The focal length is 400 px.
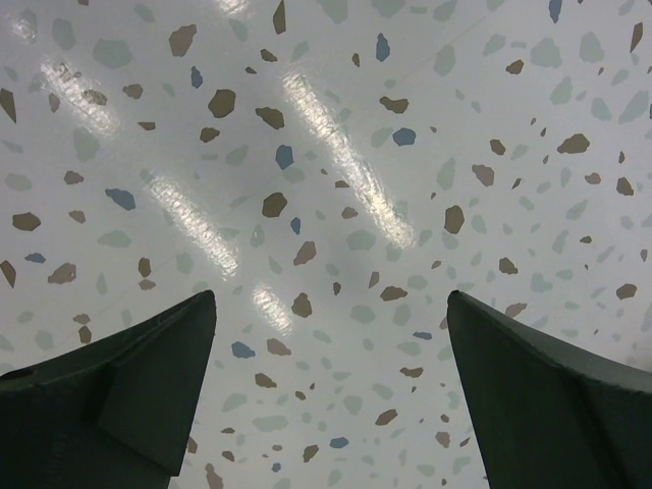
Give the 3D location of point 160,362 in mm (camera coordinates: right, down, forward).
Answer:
(-44, 28, 101)

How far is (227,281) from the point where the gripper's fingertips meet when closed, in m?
0.152

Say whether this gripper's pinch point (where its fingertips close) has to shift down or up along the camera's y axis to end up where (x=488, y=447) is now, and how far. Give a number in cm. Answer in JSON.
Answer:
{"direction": "down", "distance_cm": 3.6}

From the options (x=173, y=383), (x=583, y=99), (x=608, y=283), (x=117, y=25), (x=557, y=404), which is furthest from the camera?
(x=608, y=283)

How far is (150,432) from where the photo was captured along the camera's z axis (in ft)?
0.316

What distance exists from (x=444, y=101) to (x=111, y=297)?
10.33 inches

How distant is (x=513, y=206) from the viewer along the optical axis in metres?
0.296

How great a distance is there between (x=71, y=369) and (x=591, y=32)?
338 millimetres

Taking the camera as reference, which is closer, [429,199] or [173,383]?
[173,383]

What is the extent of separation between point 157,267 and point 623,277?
0.367 meters

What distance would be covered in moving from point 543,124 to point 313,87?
16.4 centimetres

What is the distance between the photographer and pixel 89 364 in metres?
0.079

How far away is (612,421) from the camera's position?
61 mm

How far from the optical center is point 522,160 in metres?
0.286

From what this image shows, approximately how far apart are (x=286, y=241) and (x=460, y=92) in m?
0.154

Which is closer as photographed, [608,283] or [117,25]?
[117,25]

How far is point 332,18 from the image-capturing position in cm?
24.1

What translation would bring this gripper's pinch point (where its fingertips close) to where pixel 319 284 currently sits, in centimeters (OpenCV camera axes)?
(-0.9, 0.7, 14.3)

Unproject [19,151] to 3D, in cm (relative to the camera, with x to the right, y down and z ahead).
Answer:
(-18.9, -6.0, 23.8)

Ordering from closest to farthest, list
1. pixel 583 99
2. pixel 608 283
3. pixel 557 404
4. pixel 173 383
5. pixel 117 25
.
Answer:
pixel 557 404 → pixel 173 383 → pixel 117 25 → pixel 583 99 → pixel 608 283

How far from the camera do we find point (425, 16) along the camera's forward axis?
9.77 inches

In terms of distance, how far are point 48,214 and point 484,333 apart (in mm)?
267

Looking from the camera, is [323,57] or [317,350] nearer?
[323,57]

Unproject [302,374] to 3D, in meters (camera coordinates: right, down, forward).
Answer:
(-0.025, 0.097, 0.314)

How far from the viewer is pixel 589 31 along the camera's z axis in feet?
0.871

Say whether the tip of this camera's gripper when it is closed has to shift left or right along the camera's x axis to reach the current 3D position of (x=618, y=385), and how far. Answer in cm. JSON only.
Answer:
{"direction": "right", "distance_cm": 4.7}

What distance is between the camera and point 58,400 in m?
0.064
